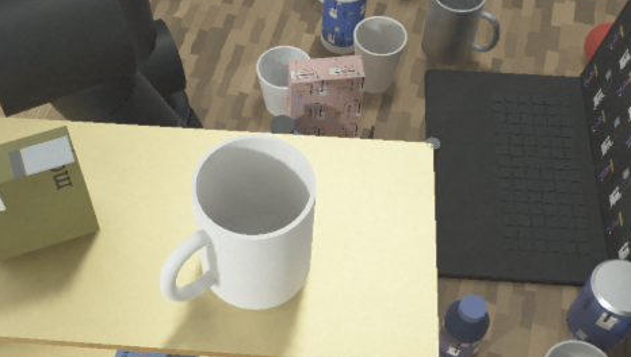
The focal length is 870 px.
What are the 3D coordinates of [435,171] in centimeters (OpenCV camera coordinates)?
(16.6, -1.0, 122.2)

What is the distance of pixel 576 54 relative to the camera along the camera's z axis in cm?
136.5

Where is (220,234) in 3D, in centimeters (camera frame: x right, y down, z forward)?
(-5.5, 3.2, 49.9)

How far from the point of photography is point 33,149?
53.1 centimetres

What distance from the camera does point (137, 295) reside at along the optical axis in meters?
0.57

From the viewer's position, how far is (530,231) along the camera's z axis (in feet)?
3.85

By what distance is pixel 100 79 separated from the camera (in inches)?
27.28

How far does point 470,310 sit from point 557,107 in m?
0.43

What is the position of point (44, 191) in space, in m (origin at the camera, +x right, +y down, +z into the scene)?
(-0.171, 0.008, 0.540)

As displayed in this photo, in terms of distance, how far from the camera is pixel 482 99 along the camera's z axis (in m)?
1.29

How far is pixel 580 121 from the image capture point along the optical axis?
4.198 feet

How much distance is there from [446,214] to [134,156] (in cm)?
63.1

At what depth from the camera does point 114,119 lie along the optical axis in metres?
0.73

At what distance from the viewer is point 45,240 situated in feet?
1.92
